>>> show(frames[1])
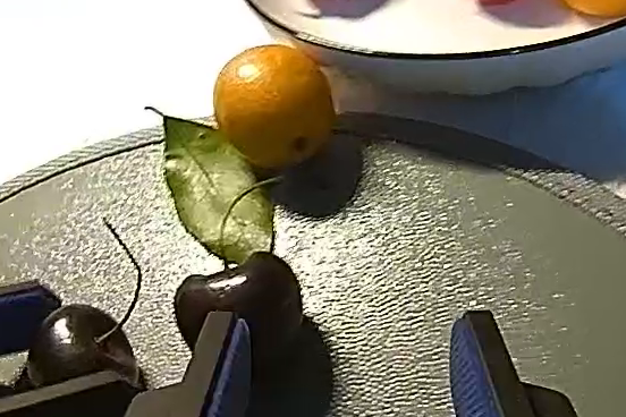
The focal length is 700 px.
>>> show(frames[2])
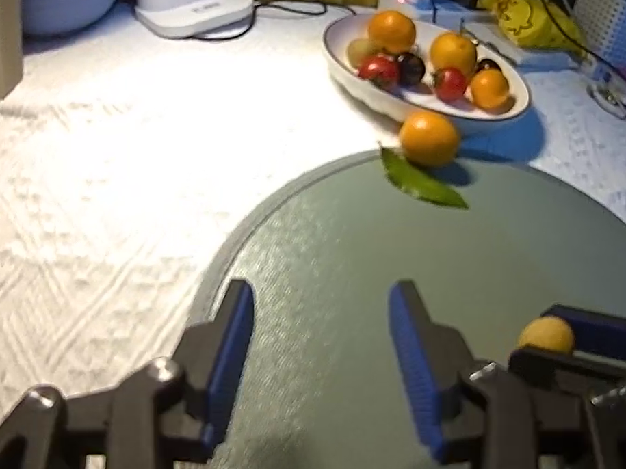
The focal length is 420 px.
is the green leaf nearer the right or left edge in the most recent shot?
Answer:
right
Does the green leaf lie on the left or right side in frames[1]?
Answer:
left
